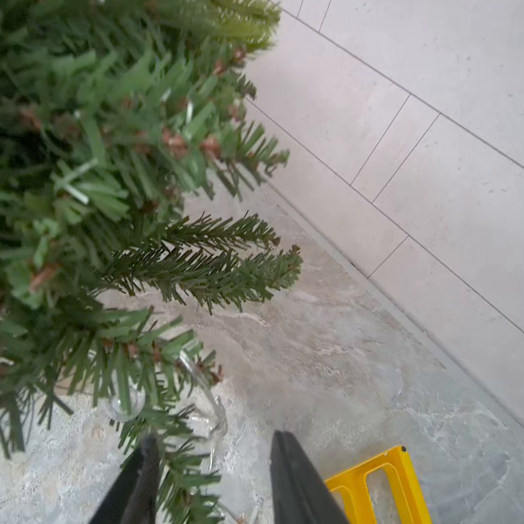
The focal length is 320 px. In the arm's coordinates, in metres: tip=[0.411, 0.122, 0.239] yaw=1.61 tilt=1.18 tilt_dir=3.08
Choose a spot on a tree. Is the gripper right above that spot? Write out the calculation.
Tree: pixel (5, 108)
Going straight down, the gripper lands at: (149, 516)
Gap right in the picture: about -0.059 m
Gap up in the picture: about 0.041 m
Picture right, in the arm's axes = (cos(yaw), sin(yaw)) = (cos(1.61), sin(1.61)) = (-0.039, 0.999)
Picture up, in the arm's axes = (-sin(yaw), cos(yaw)) = (-0.999, -0.039)
Move = gap right * picture right + gap up * picture up = -0.059 * (-0.039, 0.999) + 0.041 * (-0.999, -0.039) = (-0.039, -0.061) m
Goal = tip + move = (0.411, 0.122) + (-0.039, -0.061) = (0.372, 0.061) m
Length of the move = sqrt((-0.039)^2 + (-0.061)^2) = 0.072 m
Lined up (within 0.02 m)? 0.072 >= 0.02, so no
